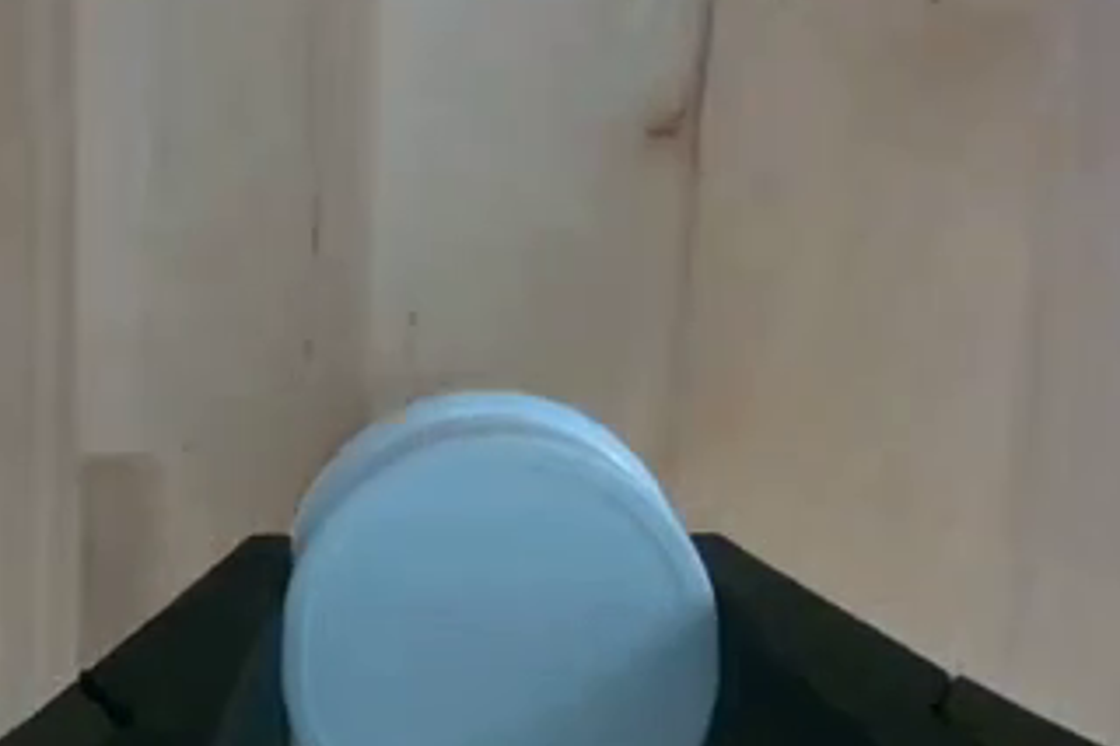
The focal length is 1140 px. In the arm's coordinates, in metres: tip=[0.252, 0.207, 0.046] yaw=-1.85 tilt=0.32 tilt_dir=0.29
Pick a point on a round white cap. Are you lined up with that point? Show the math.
Round white cap: at (502, 660)
Spot straight below the gripper: (510, 605)
Gap right in the image ≈ 0.001 m
Gap up in the image ≈ 0.000 m
Image right, in the arm's axes = (cos(yaw), sin(yaw)) = (cos(-1.85), sin(-1.85)) = (-0.276, -0.961)
Image up, in the arm's axes = (-sin(yaw), cos(yaw)) = (0.961, -0.276)
Move = gap right × image right + gap up × image up = 0.001 × (-0.276, -0.961) + 0.000 × (0.961, -0.276) = (0.000, -0.001) m
Goal = tip + move = (0.252, 0.207) + (0.000, -0.001) = (0.252, 0.206) m
Length of the move = √(0.000² + (-0.001)²) = 0.001 m
Lined up (within 0.02 m)? 0.001 < 0.02, so yes
